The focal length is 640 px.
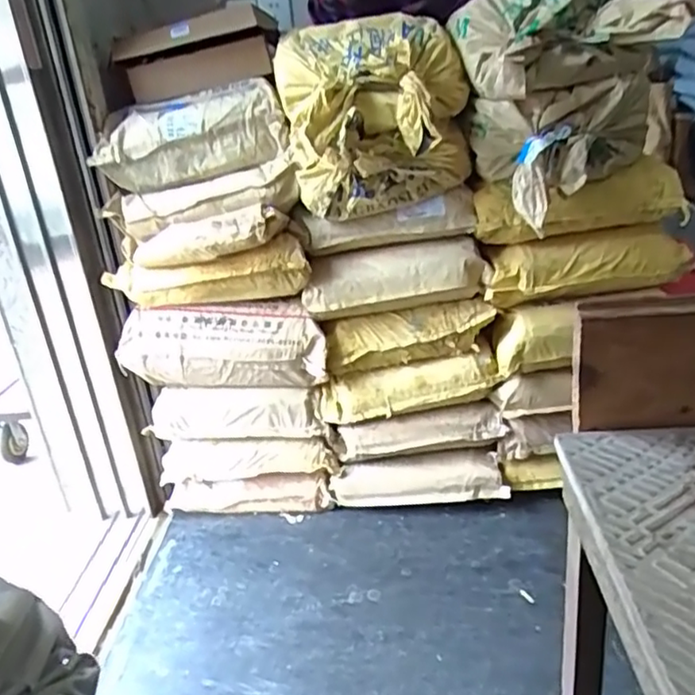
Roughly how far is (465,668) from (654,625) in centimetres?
94.8

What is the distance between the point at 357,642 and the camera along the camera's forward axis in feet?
4.04

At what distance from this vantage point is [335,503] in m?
1.56

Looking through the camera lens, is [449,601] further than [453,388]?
No

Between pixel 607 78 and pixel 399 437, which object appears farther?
pixel 399 437

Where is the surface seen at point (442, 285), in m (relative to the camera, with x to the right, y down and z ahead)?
(0.203, -0.132, 1.354)

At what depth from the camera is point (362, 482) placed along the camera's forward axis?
152.8 centimetres

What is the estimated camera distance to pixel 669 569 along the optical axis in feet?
1.14

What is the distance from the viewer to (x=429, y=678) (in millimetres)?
1142

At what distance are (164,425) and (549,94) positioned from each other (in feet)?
3.68

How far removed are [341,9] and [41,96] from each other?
0.64 m

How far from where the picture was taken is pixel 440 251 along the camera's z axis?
4.501ft

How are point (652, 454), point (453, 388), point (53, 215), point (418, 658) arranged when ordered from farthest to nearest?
point (453, 388)
point (53, 215)
point (418, 658)
point (652, 454)

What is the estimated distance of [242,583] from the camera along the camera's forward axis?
1.39 meters

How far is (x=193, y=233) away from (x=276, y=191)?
0.19 meters

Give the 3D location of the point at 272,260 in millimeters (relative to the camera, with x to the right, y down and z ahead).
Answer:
(-159, -184, 1337)

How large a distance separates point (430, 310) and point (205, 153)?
0.58m

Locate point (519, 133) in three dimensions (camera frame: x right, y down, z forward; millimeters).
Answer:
(338, -423, 1251)

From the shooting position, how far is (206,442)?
1.49m

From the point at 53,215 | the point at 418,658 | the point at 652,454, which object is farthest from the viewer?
the point at 53,215

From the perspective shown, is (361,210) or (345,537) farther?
(345,537)

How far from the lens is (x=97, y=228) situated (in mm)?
1348

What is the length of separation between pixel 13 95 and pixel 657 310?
4.047 feet
